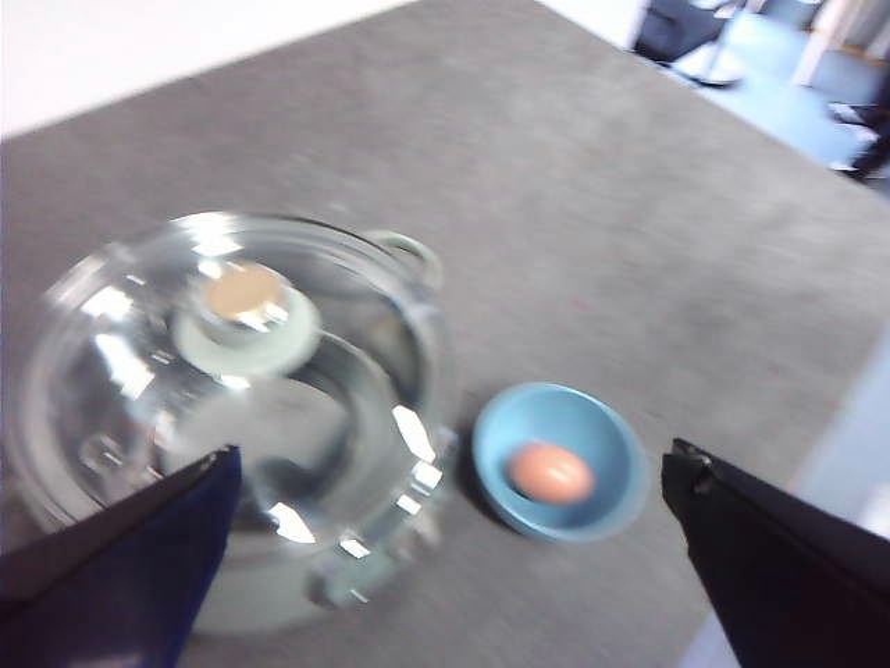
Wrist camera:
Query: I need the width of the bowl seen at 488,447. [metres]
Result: The true width of the bowl seen at 488,447 is 0.130 m.
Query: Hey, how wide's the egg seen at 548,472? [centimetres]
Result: The width across the egg seen at 548,472 works out to 4.4 cm.
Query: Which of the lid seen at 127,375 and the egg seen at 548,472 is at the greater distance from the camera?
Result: Of the lid seen at 127,375 and the egg seen at 548,472, the one with the larger depth is the egg.
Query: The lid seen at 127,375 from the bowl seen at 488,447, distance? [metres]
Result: distance from the lid seen at 127,375 to the bowl seen at 488,447 is roughly 0.250 m
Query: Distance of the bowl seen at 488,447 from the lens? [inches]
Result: Measured from the camera, the bowl seen at 488,447 is 18.8 in away.
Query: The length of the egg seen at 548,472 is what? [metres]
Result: Measured end to end, the egg seen at 548,472 is approximately 0.065 m.
